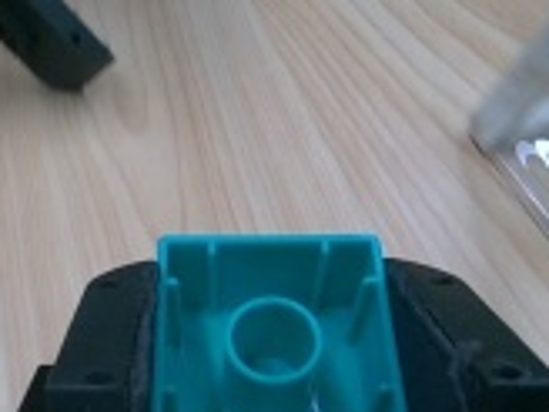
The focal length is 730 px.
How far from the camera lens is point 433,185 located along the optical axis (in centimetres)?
19.3

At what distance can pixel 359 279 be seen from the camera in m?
0.099

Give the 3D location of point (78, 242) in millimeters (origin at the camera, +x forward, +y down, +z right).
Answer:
(175, 9, -48)

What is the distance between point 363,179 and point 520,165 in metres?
0.041

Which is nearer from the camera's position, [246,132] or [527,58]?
[527,58]

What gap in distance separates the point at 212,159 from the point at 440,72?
0.076 metres

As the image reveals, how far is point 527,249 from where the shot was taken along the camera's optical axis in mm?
180

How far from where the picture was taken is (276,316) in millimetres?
92

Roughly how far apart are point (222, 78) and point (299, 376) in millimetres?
148

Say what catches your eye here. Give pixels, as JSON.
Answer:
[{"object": "teal square brick", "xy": [276, 366]}]

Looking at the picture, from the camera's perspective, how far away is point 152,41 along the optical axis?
9.02 inches

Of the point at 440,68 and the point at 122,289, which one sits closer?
the point at 122,289

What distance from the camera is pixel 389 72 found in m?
0.224

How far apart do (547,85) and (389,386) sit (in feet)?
0.387

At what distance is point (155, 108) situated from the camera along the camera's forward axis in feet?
0.685

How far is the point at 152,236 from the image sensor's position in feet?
0.585

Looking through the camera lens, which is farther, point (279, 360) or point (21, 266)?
point (21, 266)

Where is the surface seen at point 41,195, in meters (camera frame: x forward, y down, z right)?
(0.184, -0.003, -0.060)
